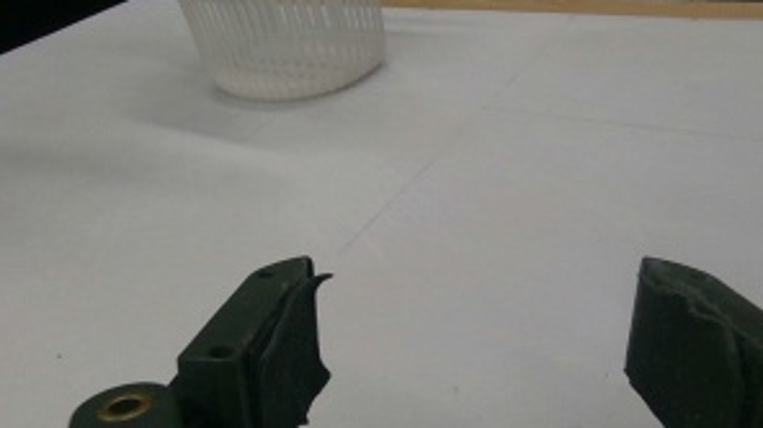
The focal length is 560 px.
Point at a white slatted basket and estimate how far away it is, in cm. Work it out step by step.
Pixel: (287, 29)
Endpoints: (194, 37), (382, 37)
Size in the image = 382 - 194 = 188 px
True size ≈ 11.5 cm
Depth = focal length * true size / size in the image = 560 * 11.5 / 188 = 34.3 cm
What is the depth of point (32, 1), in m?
0.682
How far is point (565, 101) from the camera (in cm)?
30.0
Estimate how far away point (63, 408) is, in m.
0.190
